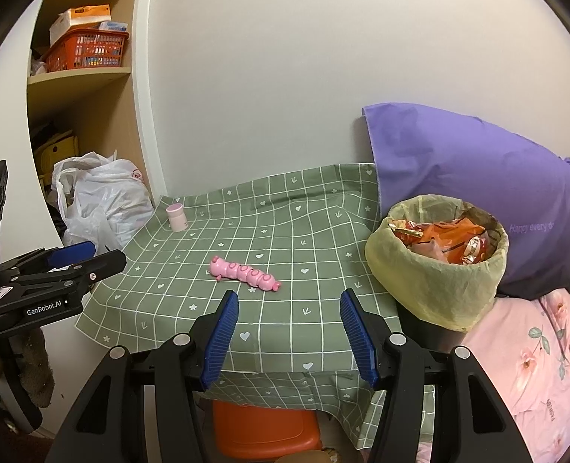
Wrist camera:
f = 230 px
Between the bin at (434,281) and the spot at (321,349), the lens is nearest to the bin at (434,281).
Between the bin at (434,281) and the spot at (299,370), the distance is 9.3 inches.
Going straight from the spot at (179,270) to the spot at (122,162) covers 13.8 inches.
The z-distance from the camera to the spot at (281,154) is 22.7 inches.
